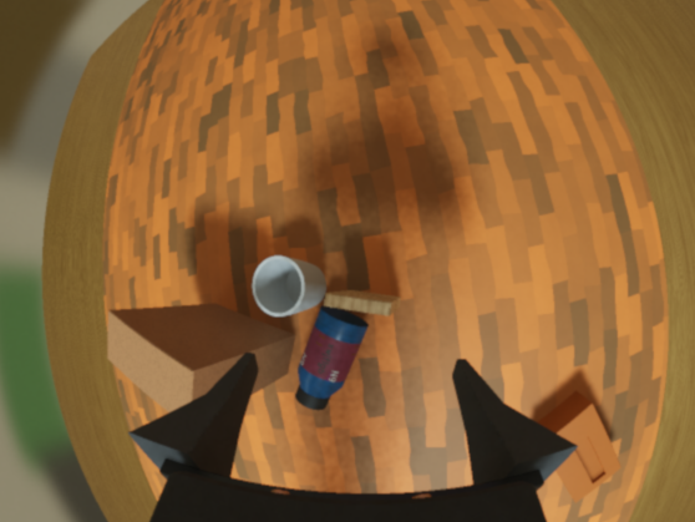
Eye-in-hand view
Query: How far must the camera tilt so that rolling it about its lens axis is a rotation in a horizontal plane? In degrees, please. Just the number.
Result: 16
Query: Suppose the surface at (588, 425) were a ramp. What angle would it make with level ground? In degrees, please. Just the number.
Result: 0
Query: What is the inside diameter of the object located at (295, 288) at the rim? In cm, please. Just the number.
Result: 4
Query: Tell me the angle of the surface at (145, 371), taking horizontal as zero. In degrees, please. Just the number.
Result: 0
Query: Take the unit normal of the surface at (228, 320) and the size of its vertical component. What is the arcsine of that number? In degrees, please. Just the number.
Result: 0
